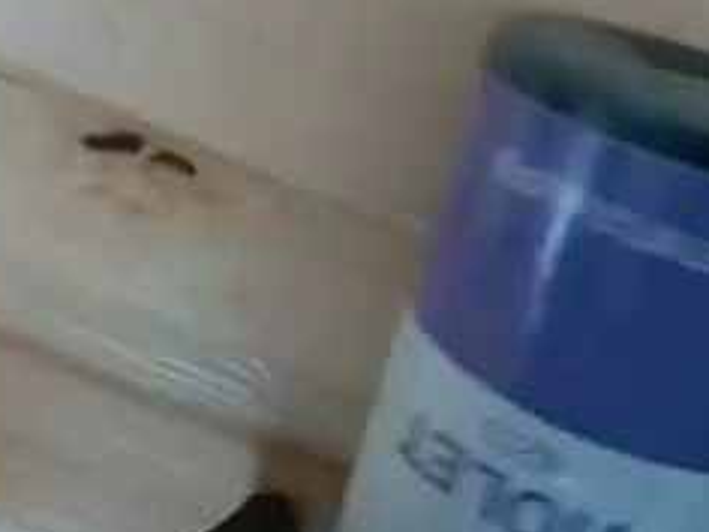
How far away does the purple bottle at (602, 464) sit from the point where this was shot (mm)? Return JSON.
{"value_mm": 65}
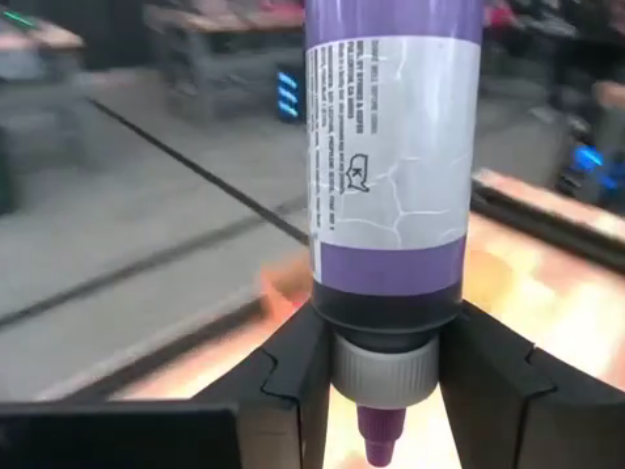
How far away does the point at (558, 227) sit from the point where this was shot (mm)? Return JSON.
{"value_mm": 728}
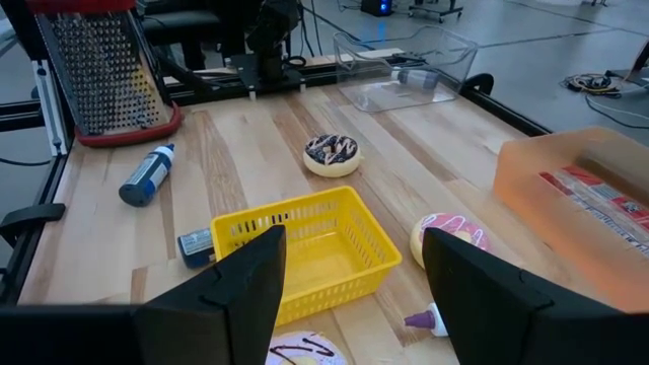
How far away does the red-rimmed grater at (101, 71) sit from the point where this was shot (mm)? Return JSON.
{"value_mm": 482}
